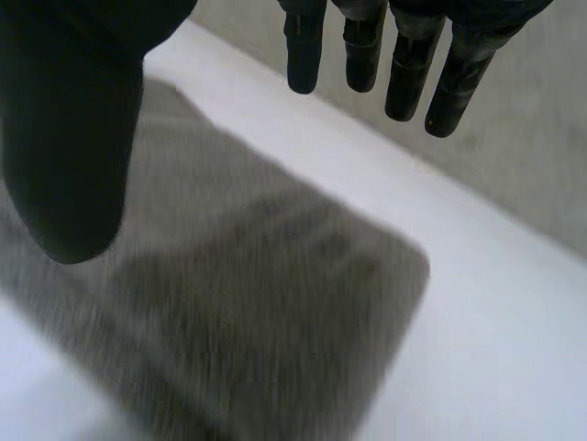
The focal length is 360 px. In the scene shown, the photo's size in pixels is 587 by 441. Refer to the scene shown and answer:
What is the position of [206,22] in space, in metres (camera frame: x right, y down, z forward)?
(-0.197, -0.461, 0.849)

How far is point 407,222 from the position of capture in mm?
402

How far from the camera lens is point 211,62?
0.624m

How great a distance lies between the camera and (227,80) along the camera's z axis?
573mm

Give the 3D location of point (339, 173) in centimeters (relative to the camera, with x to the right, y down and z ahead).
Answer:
(6.0, -5.4, 44.0)

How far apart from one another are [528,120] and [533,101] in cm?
2.9

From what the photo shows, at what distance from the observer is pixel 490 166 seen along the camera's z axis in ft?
2.020

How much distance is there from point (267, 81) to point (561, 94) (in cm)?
47.8

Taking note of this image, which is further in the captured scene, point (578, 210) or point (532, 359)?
point (578, 210)

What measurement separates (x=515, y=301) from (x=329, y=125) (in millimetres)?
374

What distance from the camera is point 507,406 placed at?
0.725 feet

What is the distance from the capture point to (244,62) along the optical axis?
0.734m

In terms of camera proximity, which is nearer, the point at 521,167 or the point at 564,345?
the point at 564,345

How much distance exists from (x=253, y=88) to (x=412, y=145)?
0.309m

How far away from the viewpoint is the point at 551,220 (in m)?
0.588

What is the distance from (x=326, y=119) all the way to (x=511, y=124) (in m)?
0.302

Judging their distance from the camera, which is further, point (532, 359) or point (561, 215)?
point (561, 215)

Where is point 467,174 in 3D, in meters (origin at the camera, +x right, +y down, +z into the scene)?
(0.314, -0.077, 0.638)

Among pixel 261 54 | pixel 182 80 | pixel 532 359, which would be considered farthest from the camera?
pixel 261 54

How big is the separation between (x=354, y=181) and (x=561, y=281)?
29.2cm

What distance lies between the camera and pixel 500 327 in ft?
0.961

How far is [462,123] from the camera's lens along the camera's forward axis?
620 mm

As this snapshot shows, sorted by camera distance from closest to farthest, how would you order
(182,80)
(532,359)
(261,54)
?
(532,359), (182,80), (261,54)
